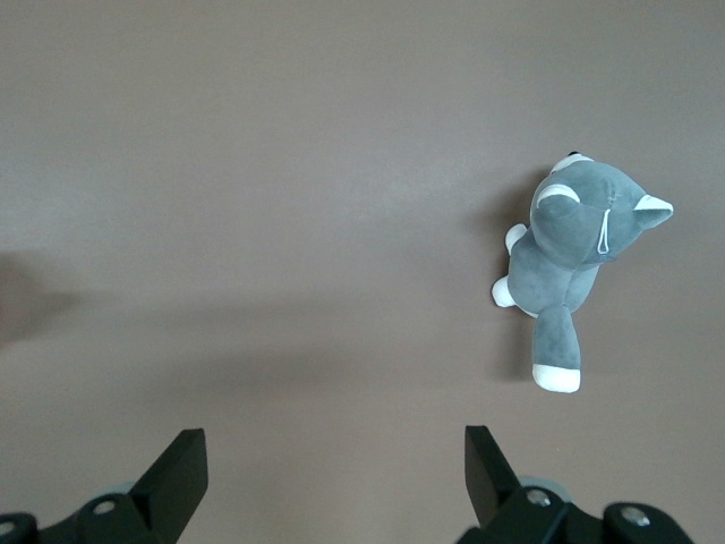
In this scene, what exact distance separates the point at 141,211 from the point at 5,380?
0.967ft

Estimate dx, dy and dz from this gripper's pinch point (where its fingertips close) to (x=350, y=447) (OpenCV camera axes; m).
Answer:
(-0.010, 0.182, 0.447)

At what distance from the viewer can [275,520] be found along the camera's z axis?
2.025 ft

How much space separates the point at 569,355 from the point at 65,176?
660 mm

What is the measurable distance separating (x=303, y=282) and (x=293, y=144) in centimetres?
18.1

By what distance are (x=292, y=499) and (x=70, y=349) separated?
1.200 feet

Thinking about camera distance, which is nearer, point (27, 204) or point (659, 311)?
point (27, 204)

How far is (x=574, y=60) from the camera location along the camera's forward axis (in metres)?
0.57

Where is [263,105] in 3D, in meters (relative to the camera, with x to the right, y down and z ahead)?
(-0.132, -0.216, 0.563)

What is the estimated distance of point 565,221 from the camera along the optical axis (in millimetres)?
448

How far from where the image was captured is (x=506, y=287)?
1.878 ft

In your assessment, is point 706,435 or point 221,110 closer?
point 221,110

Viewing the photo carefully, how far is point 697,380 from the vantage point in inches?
24.32

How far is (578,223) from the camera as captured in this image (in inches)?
17.54

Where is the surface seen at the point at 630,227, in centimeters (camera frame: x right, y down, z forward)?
(27.3, -4.8, 44.8)

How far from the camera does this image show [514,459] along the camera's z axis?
62.1 centimetres

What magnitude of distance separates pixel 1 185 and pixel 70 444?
0.36 m

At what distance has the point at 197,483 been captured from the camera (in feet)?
0.46

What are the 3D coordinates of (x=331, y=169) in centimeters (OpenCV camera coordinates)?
(-4.5, -13.7, 57.4)

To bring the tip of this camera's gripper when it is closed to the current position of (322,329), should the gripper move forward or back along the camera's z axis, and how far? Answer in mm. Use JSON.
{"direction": "forward", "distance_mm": 430}

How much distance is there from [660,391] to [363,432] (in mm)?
427

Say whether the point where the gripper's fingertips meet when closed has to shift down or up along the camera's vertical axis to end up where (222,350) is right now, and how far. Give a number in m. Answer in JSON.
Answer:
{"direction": "down", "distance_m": 0.044}

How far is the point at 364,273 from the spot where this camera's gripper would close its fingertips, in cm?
42.9

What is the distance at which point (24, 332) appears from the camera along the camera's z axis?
578 mm

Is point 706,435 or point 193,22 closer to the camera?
point 193,22
